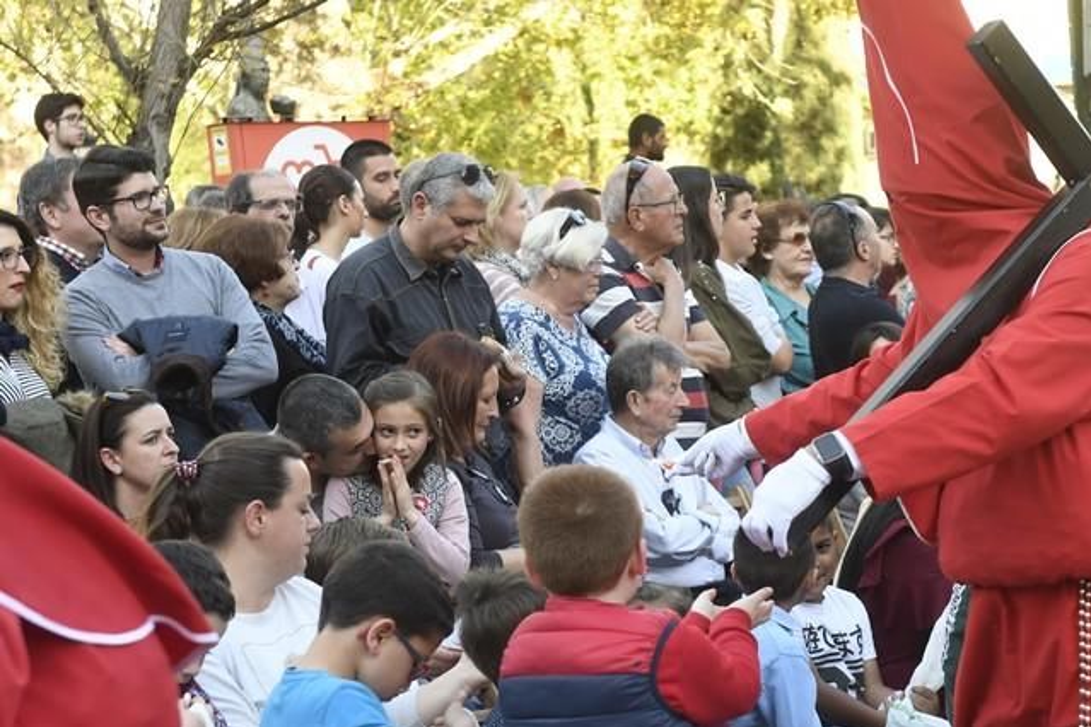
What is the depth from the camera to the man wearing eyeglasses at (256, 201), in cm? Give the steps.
Opposite edges: (225, 200), (296, 200)
Actual span across the line of sight ≈ 29.7 cm
Apparent span = 296 - 225 = 71 px
Focal length ≈ 2140 px
Distance from the camera = focal length * actual span / apparent span = 2140 * 29.7 / 71 = 895.2 cm
